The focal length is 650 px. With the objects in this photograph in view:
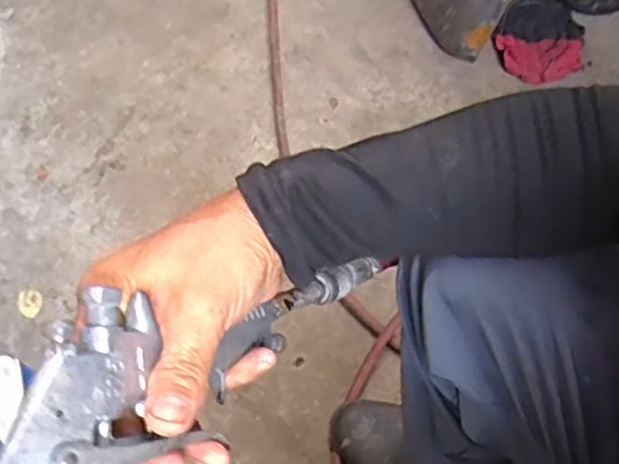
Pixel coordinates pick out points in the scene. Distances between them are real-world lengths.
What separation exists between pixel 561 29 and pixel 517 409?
746mm

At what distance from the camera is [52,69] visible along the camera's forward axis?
0.984m

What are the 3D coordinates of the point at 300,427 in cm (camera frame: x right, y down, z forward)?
(-1.0, 23.2, 75.2)

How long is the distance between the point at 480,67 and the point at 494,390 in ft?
2.157

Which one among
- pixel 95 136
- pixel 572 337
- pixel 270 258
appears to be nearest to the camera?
pixel 270 258

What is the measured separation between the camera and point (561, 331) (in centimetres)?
35.4

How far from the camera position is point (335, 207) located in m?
0.312

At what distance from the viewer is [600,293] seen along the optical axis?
0.355 metres

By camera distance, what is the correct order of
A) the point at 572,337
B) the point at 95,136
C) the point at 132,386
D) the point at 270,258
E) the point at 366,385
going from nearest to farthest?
1. the point at 132,386
2. the point at 270,258
3. the point at 572,337
4. the point at 366,385
5. the point at 95,136

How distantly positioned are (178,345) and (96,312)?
3.4 cm

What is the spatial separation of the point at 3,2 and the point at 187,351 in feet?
3.022

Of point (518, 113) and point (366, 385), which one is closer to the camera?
point (518, 113)

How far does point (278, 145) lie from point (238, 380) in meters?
0.631

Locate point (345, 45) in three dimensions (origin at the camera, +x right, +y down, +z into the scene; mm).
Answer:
(57, -262, 979)

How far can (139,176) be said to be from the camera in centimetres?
90.6

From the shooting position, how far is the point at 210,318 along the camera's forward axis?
0.916 ft

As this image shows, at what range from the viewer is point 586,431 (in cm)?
36.2

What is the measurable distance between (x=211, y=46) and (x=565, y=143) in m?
0.754

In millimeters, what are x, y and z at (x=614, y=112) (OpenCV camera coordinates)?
(145, -56, 303)

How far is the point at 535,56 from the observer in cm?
92.7

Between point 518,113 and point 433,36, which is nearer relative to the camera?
point 518,113

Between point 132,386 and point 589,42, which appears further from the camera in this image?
point 589,42

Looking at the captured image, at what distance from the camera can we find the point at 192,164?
2.988 feet
